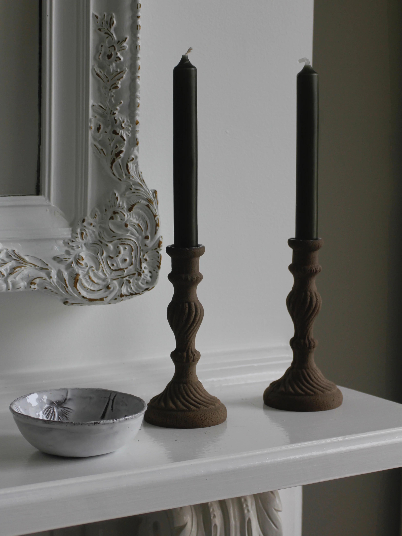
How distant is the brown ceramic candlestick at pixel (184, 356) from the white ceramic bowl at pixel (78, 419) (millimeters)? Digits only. 119
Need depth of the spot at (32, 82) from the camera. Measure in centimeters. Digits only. 86.1
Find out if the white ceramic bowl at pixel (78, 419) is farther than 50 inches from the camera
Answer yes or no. No
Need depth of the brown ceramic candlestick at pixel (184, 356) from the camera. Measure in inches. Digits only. 32.6
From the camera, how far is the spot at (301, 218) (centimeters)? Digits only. 88.0
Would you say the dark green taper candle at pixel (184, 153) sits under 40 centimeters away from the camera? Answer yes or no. No
